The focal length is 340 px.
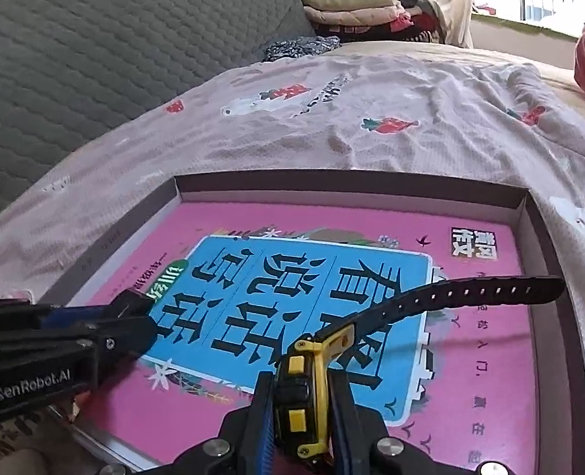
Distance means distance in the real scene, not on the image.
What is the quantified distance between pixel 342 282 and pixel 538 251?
0.121 m

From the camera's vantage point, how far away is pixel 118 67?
0.723 meters

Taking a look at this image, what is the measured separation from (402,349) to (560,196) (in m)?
0.245

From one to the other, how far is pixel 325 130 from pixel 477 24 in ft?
8.545

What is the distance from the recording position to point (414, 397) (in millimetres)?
126

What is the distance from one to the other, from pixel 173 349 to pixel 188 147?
0.354 metres

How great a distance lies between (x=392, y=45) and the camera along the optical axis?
1.312 meters

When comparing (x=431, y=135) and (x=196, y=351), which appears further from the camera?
(x=431, y=135)

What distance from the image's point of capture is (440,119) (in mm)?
401

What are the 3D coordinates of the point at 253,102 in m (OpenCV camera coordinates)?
(-0.071, -0.250, 0.592)

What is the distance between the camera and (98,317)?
17.0cm

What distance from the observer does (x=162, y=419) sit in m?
0.137

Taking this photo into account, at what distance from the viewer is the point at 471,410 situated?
11.4 centimetres

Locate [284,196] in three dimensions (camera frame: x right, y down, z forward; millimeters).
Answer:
(-6, -33, 277)

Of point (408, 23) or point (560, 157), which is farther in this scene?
point (408, 23)

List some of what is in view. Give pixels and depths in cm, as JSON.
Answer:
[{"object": "black-and-yellow watch", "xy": [304, 394], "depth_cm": 9.1}]

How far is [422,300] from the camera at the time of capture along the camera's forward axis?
13.1 cm

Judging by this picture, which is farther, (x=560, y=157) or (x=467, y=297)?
(x=560, y=157)
